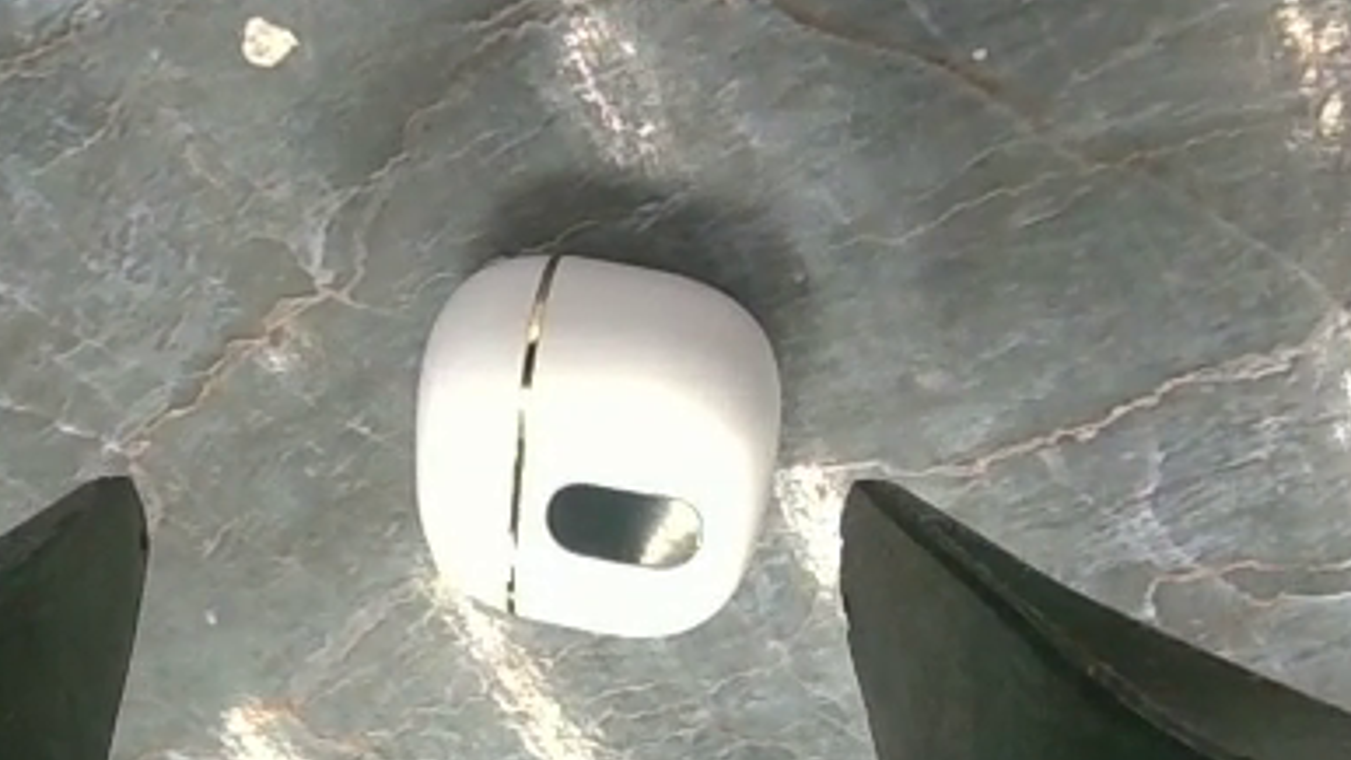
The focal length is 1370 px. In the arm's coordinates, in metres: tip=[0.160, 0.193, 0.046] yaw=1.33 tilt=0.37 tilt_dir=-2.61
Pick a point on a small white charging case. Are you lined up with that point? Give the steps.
Small white charging case: at (596, 418)
Where the gripper would land: (523, 421)
Gap right in the image ≈ 0.008 m
Gap up in the image ≈ 0.002 m
Image right, in the arm's axes = (cos(yaw), sin(yaw)) = (cos(1.33), sin(1.33)) = (0.238, 0.971)
Image up, in the arm's axes = (-sin(yaw), cos(yaw)) = (-0.971, 0.238)
Move = gap right * image right + gap up * image up = 0.008 * (0.238, 0.971) + 0.002 * (-0.971, 0.238) = (0.000, 0.008) m
Target = tip + move = (0.160, 0.193) + (0.000, 0.008) = (0.160, 0.201) m
Distance to move = sqrt(0.000^2 + 0.008^2) = 0.008 m
Lined up (within 0.02 m)? 0.008 < 0.02, so yes
